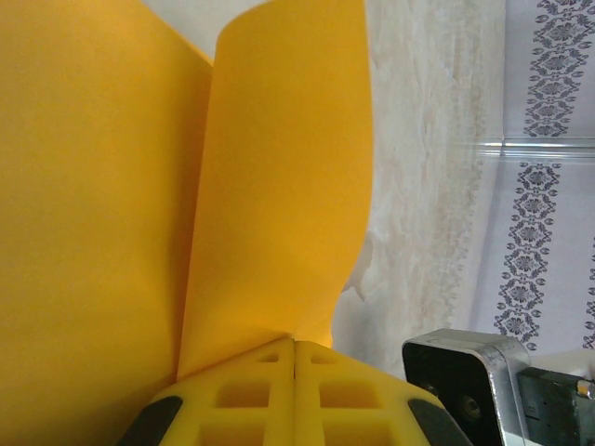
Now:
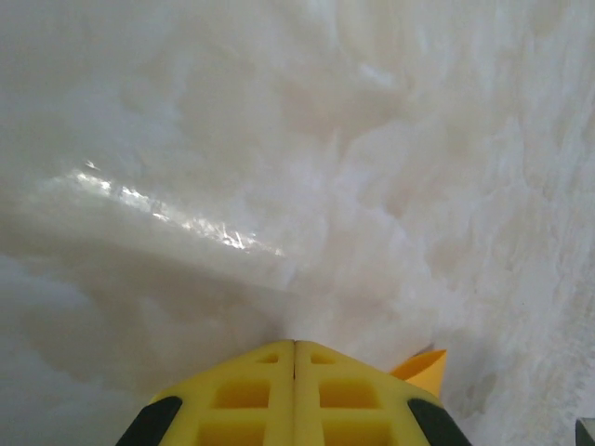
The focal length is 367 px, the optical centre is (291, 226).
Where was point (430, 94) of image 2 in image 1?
out of view
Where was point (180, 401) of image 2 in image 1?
on the gripper
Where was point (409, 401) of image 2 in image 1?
on the gripper
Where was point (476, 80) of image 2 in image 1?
out of view
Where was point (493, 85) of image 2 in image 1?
out of view
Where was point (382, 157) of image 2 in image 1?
out of view
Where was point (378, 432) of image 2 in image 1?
on the gripper
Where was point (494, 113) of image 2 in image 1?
out of view
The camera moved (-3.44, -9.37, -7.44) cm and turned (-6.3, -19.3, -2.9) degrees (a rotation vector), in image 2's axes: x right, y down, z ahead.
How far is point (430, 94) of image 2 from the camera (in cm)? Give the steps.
Match in image 1: out of view, so can't triangulate
Depth ≈ 11.0 cm
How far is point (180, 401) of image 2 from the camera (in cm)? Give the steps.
Match in image 1: it moves with the camera, so can't triangulate
Depth ≈ 6.3 cm
